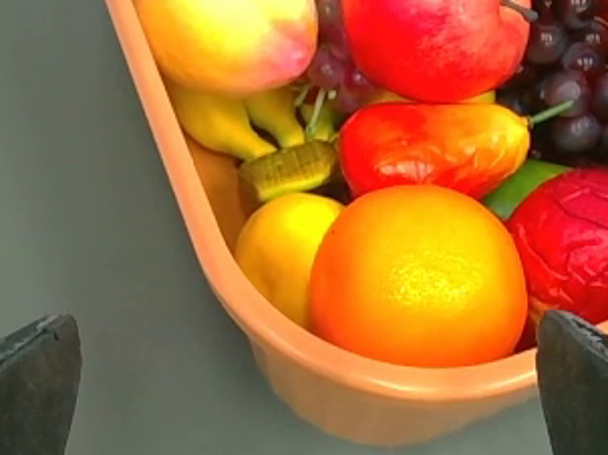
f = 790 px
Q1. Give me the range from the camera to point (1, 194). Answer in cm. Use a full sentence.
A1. From where the picture was taken, point (1, 194) is about 43.4 cm away.

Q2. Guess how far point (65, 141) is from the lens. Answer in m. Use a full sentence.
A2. Point (65, 141) is at a depth of 0.451 m.

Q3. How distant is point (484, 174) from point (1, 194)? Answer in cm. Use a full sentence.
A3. distance from point (1, 194) to point (484, 174) is roughly 26.7 cm

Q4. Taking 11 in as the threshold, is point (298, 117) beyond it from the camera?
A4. yep

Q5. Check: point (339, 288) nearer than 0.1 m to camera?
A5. nope

